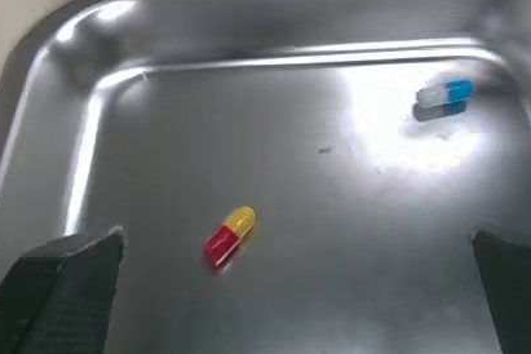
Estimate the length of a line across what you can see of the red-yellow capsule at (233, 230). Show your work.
Physical size ≈ 2.0 cm
Endpoints: (209, 259), (252, 209)
Size in pixels = √((252 − 209)² + (259 − 209)²) = 66 px
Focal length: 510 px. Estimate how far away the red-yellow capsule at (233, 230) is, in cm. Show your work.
Depth = focal length × physical size ÷ size in pixels = 510 × 2.0 ÷ 66 = 15.5 cm
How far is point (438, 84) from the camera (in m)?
0.19
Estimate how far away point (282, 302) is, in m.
0.15
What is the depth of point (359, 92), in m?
0.19
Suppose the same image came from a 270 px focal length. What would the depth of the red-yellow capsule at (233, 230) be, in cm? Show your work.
Depth = focal length × physical size ÷ size in pixels = 270 × 2.0 ÷ 66 = 8.2 cm
